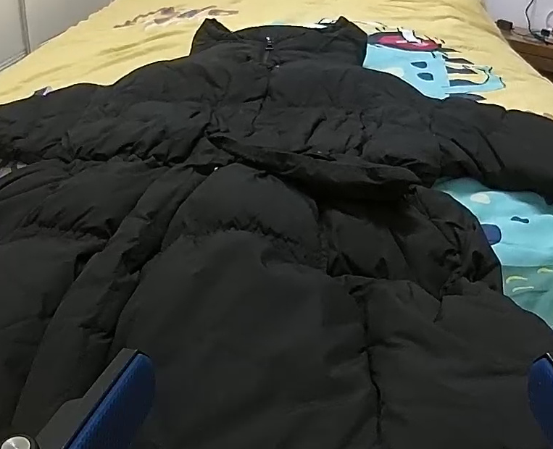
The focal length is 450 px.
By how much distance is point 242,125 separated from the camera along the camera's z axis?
54.5cm

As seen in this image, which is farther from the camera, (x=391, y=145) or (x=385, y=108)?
(x=385, y=108)

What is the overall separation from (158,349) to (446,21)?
135.5cm

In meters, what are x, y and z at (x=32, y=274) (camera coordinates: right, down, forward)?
(-0.179, 0.036, 0.288)

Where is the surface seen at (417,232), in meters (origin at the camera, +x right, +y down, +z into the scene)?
(0.114, 0.006, 0.350)

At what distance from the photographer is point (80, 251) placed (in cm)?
31.1

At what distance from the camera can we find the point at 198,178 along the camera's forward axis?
40.1 centimetres

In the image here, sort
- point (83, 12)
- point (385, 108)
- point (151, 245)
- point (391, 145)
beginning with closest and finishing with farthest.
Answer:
point (151, 245) → point (391, 145) → point (385, 108) → point (83, 12)

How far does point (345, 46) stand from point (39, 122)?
515 millimetres

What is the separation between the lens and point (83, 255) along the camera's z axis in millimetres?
312

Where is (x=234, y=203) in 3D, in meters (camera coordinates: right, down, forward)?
(-0.031, -0.016, 0.329)

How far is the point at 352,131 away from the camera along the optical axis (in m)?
0.49

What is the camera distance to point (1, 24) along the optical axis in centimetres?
131.0

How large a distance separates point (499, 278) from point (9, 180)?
505 millimetres

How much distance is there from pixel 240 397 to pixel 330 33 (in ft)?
2.22

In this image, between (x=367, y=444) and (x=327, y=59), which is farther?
(x=327, y=59)

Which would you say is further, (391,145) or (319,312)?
(391,145)

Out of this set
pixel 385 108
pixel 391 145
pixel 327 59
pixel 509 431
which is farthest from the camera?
pixel 327 59

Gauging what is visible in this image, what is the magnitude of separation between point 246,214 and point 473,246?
183 millimetres

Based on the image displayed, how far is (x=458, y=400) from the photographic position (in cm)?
18.1

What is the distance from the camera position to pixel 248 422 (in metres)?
0.20

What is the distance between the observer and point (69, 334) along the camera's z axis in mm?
248

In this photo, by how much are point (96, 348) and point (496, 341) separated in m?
0.23
